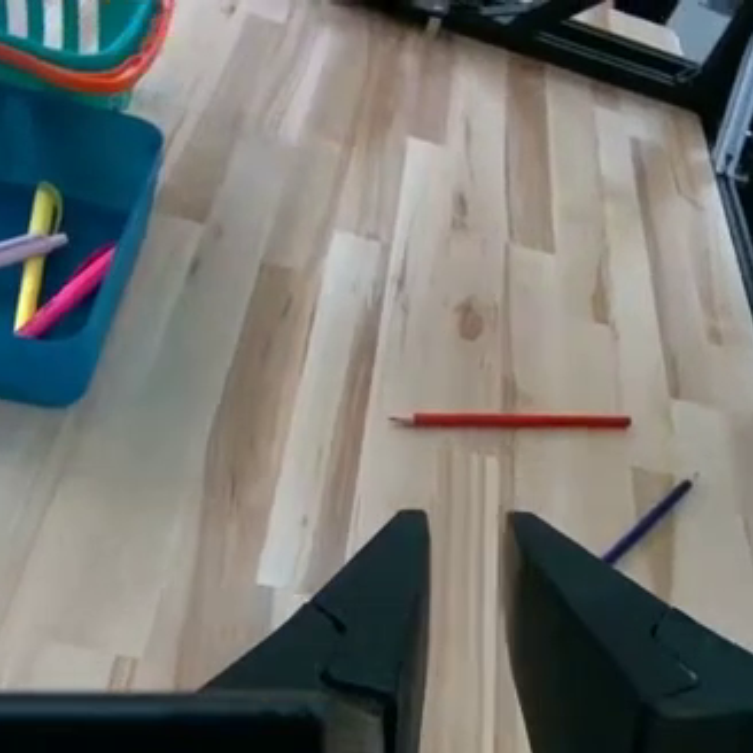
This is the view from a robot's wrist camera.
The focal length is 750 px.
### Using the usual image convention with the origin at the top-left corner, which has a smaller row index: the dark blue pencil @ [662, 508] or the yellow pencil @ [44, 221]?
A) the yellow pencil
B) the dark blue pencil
A

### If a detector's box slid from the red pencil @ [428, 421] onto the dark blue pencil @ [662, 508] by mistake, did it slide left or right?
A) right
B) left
A

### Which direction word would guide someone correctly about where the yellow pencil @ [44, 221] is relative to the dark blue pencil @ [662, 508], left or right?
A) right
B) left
B

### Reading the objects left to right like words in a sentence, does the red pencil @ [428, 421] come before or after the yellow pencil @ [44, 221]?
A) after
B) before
A

